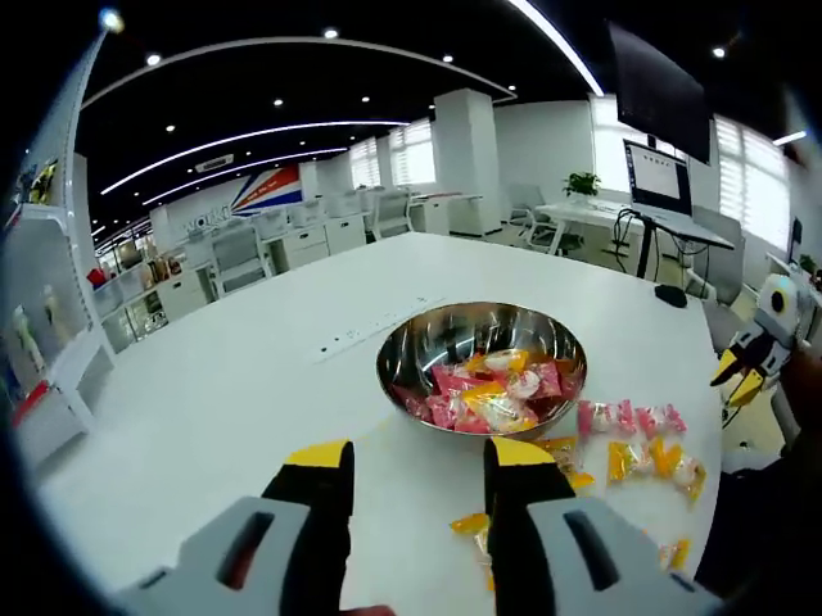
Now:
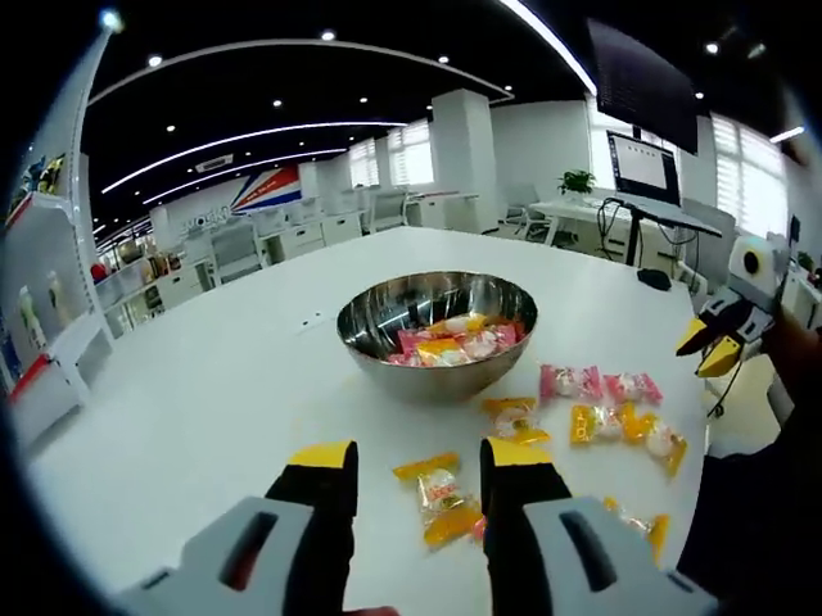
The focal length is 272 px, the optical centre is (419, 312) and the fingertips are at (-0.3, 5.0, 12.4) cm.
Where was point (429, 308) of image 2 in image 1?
[470, 347]
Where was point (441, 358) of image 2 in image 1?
[485, 404]
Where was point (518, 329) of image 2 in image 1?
[559, 367]
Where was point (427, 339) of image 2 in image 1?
[467, 381]
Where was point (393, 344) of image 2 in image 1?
[431, 385]
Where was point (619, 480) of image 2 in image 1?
[650, 513]
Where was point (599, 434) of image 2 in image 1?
[634, 471]
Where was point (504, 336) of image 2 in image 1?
[547, 377]
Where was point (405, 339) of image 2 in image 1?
[441, 377]
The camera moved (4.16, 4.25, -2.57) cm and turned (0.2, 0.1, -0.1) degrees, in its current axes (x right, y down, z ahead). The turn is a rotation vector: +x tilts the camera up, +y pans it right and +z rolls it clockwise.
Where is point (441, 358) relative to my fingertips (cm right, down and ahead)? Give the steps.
In image 1: (485, 404)
Lens distortion: too large to triangulate
Depth by eye ≈ 26.0 cm
Right of the camera = (x − centre x) × depth / focal length = (441 − 419) × 26.0 / 272 = 2.1 cm
Down from the camera = (y − centre y) × depth / focal length = (358 − 312) × 26.0 / 272 = 4.4 cm
Offset = (right, down, depth) − fingertips = (2.1, 4.4, 26.0) − (-0.3, 5.0, 12.4) = (2.4, -0.6, 13.6) cm
Between the fingers? no
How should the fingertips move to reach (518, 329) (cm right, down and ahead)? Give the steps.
In image 1: (559, 367)
Lens distortion: too large to triangulate
Depth by eye ≈ 27.8 cm
Right of the camera ≈ 10.6 cm
Down from the camera ≈ 1.8 cm
Offset = (right, down, depth) − fingertips = (10.6, 1.8, 27.8) − (-0.3, 5.0, 12.4) = (10.9, -3.2, 15.4) cm
Between the fingers? no
